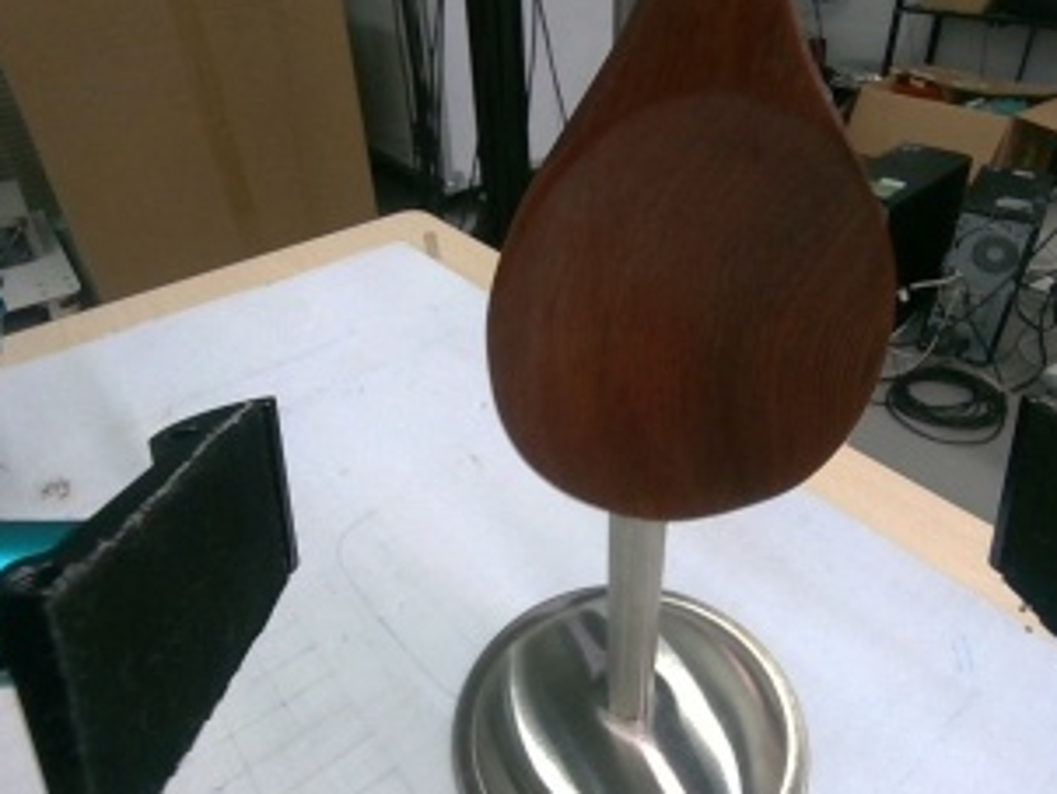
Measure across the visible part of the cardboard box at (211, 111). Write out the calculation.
Actual size ≈ 72.1 cm
Opposite edges: (36, 140), (354, 88)
Size in the image = √((354 − 36)² + (140 − 88)²) = 322 px
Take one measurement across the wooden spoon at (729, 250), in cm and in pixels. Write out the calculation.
Actual size ≈ 6.5 cm
Opposite edges: (505, 250), (887, 250)
Size in the image = 887 − 505 = 382 px
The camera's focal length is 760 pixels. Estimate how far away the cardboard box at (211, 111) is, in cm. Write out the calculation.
Depth = focal length × actual size / size in the image = 760 × 72.1 / 322 = 170.2 cm
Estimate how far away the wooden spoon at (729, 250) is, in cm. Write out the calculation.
Depth = focal length × actual size / size in the image = 760 × 6.5 / 382 = 12.9 cm
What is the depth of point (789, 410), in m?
0.154
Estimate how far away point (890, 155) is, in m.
1.763
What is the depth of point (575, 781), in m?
0.300
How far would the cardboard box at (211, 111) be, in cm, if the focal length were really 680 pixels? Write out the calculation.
Depth = focal length × actual size / size in the image = 680 × 72.1 / 322 = 152.3 cm
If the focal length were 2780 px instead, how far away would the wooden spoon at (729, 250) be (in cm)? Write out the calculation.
Depth = focal length × actual size / size in the image = 2780 × 6.5 / 382 = 47.3 cm
